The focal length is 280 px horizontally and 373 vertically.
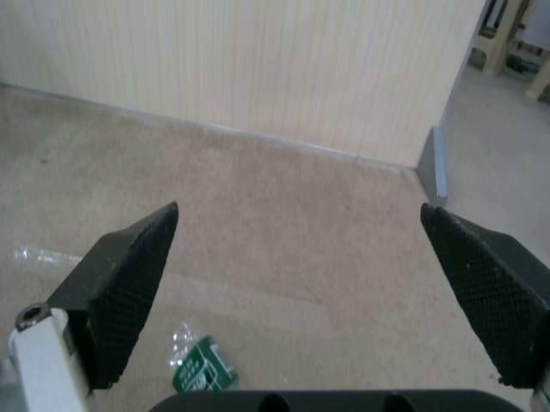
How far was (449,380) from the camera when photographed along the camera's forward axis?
424 mm

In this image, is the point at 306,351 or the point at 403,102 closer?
the point at 306,351

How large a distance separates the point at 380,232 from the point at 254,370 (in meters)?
0.374

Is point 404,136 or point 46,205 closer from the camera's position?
point 46,205

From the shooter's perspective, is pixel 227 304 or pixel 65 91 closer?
pixel 227 304

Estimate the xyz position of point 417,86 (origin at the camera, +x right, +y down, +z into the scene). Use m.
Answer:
(0.366, -0.237, 0.732)

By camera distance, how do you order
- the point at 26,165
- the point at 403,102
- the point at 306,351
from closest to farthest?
1. the point at 306,351
2. the point at 26,165
3. the point at 403,102

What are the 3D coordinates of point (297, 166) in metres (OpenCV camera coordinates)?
(0.053, -0.079, 0.739)

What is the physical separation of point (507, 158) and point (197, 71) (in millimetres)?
1124

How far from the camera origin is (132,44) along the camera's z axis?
702mm

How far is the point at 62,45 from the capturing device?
708 mm

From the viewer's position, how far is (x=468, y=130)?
1156 millimetres

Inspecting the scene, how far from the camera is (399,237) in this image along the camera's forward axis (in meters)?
0.617

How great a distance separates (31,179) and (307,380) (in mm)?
584

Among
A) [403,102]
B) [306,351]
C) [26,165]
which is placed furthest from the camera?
[403,102]

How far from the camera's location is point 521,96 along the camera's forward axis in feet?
5.754

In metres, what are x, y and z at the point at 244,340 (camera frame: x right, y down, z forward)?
(-0.047, 0.143, 0.398)

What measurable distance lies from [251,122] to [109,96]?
15.74 inches

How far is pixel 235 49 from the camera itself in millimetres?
702

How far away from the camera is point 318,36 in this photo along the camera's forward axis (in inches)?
26.78

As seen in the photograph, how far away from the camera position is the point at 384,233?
0.617 m

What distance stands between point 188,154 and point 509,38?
2419mm

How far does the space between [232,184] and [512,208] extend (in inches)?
31.19
